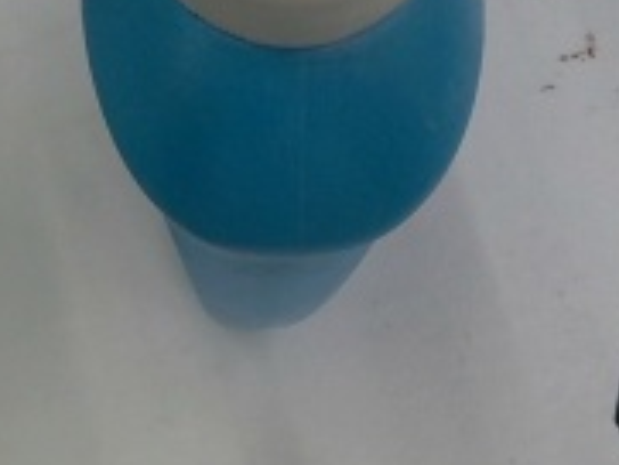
### What's the camera's distance to the surface at column 145, row 309? A rough figure will do.
About 10 in.

### How far from the camera would you say the surface at column 172, row 254 is? A rough figure will do.
About 10 in.

### Say the depth of the surface at column 265, row 340. A rough figure will do.
About 10 in.

